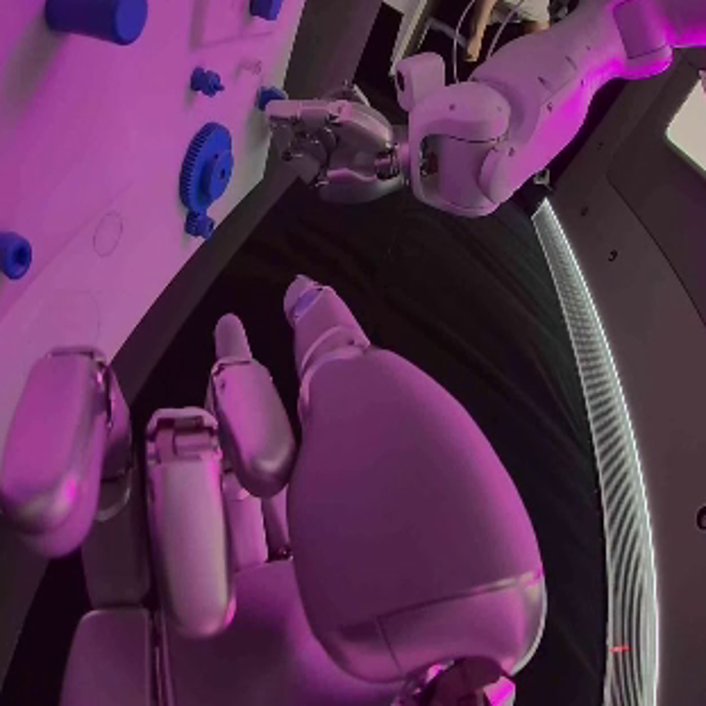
(1) Point (166, 225) is how far from the camera? [meters] Format: JSON
Solution: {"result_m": 0.200}
(2) nearer the camera? point (475, 269) or point (169, 241)
Format: JSON
Solution: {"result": "point (169, 241)"}
(3) If you measured straight from point (343, 44) to point (169, 241) with a ruler, what would you get? [meters] Format: JSON
Solution: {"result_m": 0.413}
(4) Let me know the depth of point (343, 44). [meters] Format: JSON
Solution: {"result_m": 0.411}
